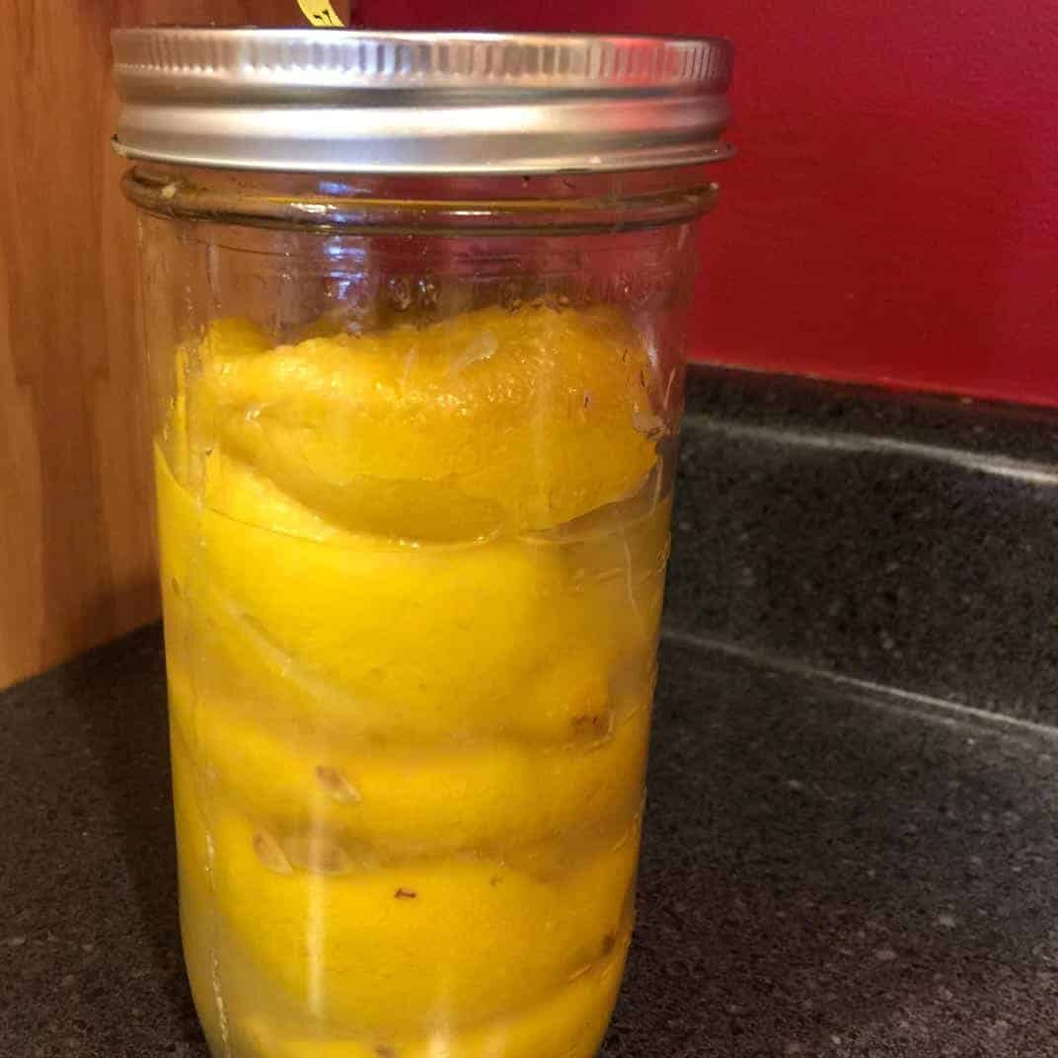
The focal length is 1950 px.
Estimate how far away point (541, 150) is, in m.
0.28
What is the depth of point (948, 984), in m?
0.39
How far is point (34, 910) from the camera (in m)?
0.40
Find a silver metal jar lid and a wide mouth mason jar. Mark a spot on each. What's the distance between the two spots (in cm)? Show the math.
Silver metal jar lid: pixel (419, 99), depth ~ 27.4 cm
Wide mouth mason jar: pixel (412, 543), depth ~ 29.7 cm
Difference in the image plane ~ 6.2 cm
Depth difference = 29.7 - 27.4 = 2.3 cm
Distance = sqrt(difference in the image plane**2 + depth difference**2) = sqrt(6.2**2 + 2.3**2) = 6.6 cm
